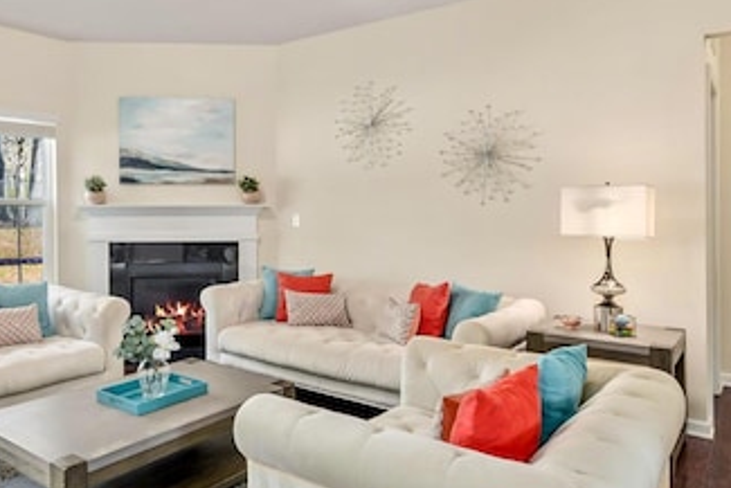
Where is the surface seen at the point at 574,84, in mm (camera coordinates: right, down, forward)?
(1297, -1039, 4072)

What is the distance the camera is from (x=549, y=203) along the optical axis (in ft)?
13.7

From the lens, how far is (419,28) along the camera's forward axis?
462cm

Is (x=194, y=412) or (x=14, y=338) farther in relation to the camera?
(x=14, y=338)

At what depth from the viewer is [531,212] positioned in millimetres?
4250

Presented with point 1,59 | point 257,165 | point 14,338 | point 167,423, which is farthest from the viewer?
point 257,165

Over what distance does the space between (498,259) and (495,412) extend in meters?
2.74

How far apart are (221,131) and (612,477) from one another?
439 cm

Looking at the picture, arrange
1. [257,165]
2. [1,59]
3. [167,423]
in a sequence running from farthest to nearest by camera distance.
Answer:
[257,165]
[1,59]
[167,423]

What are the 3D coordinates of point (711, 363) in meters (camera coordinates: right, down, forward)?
(2.03, 0.70, 4.07)

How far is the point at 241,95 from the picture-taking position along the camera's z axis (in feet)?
17.1

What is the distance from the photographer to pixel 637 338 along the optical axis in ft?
11.5

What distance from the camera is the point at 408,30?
466cm

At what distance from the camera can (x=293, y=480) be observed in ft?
5.75

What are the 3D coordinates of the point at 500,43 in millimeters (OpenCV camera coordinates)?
(894, -1399, 4290)

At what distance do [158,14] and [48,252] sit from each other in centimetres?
222

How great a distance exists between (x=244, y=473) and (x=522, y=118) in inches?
115

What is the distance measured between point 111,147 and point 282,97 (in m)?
1.59

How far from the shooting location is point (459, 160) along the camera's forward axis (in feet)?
14.8

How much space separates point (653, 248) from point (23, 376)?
3.74 metres

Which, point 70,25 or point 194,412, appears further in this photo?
point 70,25

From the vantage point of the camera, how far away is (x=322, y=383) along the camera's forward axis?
379cm

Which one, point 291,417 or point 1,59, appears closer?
point 291,417
